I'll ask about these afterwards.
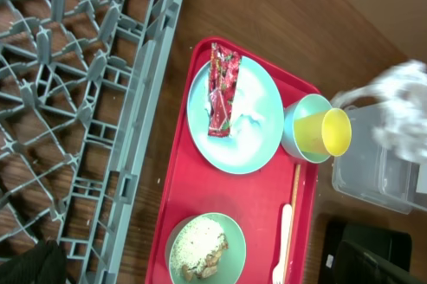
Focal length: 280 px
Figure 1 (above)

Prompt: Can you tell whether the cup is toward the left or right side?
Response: right

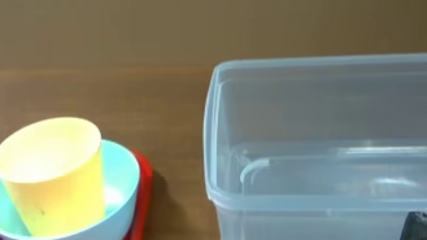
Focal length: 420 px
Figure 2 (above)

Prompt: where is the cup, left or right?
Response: left

